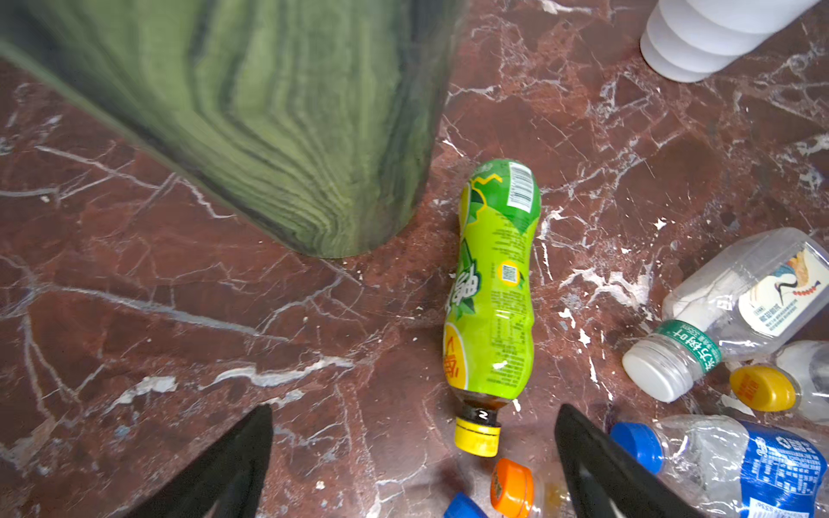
[request] To get the wavy green bin at (283, 99) out of the picture by the longest sideways route, do I slide it right or left?
[reply] Right.
[request] Which direction in the picture, left or right, would the blue-capped bottle at (744, 470) travel if it were pushed directly away from the gripper?
[reply] Right.
[request] If you covered the left half of this photo with your hand, would most of the blue cap at (634, 436) still be visible?
[reply] Yes.
